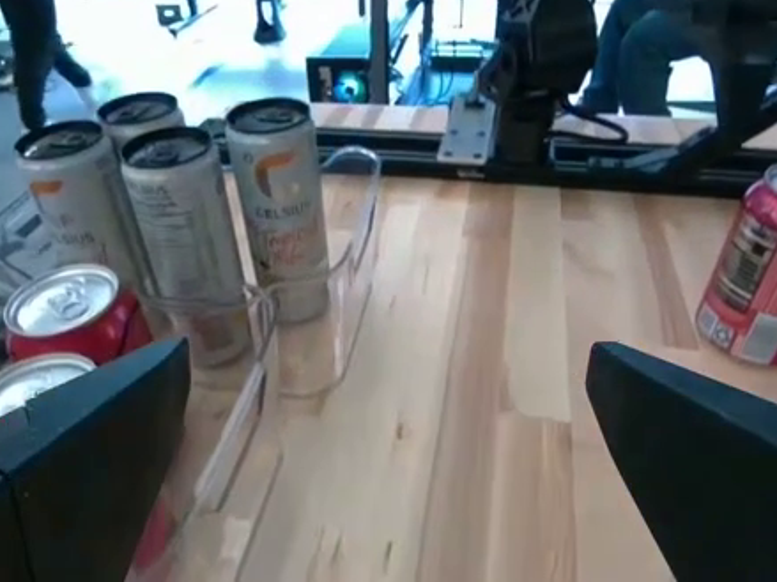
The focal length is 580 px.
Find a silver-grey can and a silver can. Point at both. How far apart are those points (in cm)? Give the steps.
Silver-grey can: pixel (135, 114), depth ≈ 38.4 cm
Silver can: pixel (269, 131), depth ≈ 35.1 cm
Offset across the image ≈ 9.7 cm
Depth offset = 38.4 - 35.1 = 3.3 cm
Straight-line distance = √(offset across the image² + depth offset²) = √(9.7² + 3.3²) = 10.2 cm
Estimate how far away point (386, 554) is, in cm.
30.1
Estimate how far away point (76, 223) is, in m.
0.364
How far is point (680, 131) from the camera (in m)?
0.643
